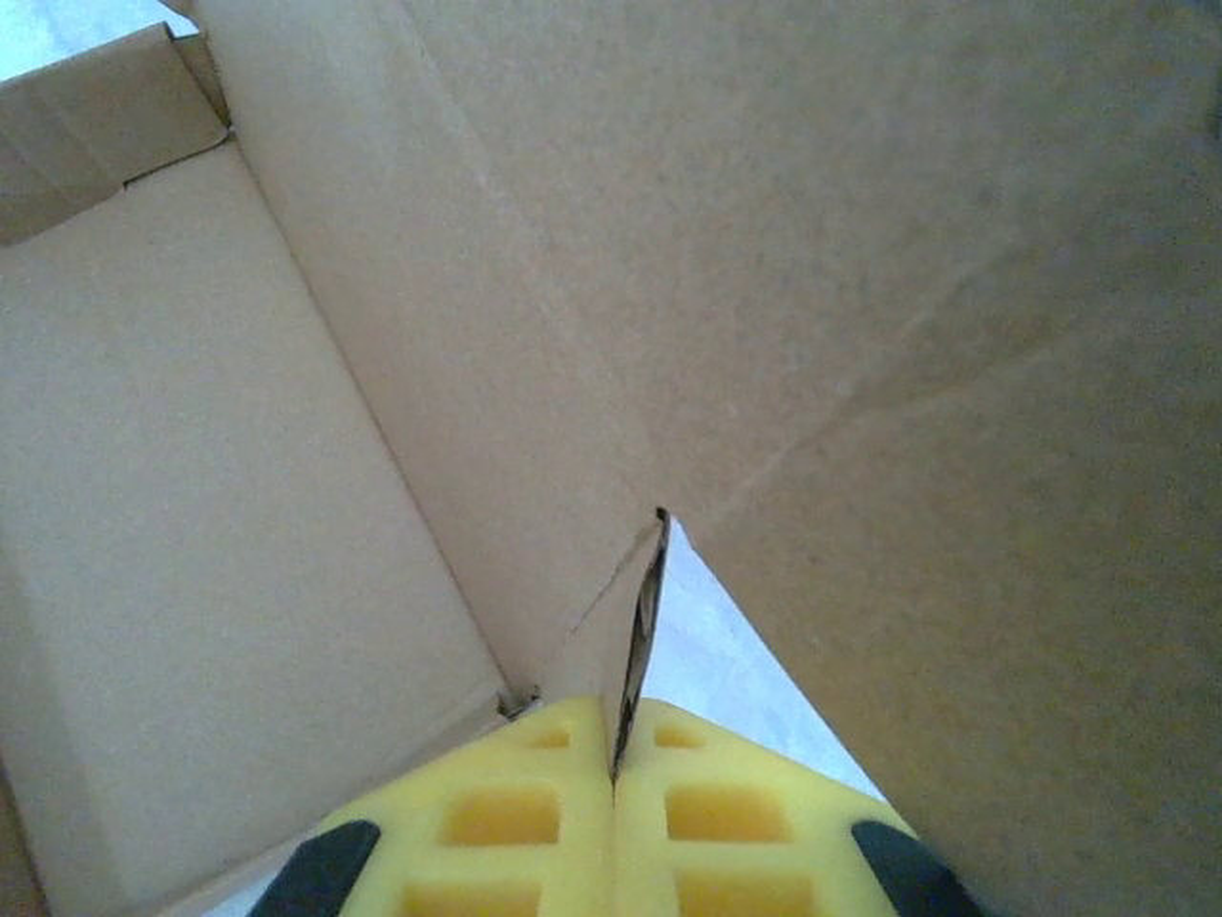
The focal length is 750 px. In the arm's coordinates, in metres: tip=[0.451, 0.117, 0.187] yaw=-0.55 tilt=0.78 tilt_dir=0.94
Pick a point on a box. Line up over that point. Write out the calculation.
Box: pixel (243, 457)
Where the gripper would land: (574, 722)
Gap right in the image ≈ -0.126 m
Gap up in the image ≈ 0.095 m
Image right, in the arm's axes = (cos(yaw), sin(yaw)) = (cos(-0.55), sin(-0.55)) = (0.853, -0.523)
Image up, in the arm's axes = (-sin(yaw), cos(yaw)) = (0.523, 0.853)
Move = gap right × image right + gap up × image up = -0.126 × (0.853, -0.523) + 0.095 × (0.523, 0.853) = (-0.058, 0.147) m
Goal = tip + move = (0.451, 0.117) + (-0.058, 0.147) = (0.393, 0.264) m
Length of the move = √((-0.058)² + 0.147²) = 0.158 m
Lined up before the move (within 0.02 m)? 0.158 ≥ 0.02, so no
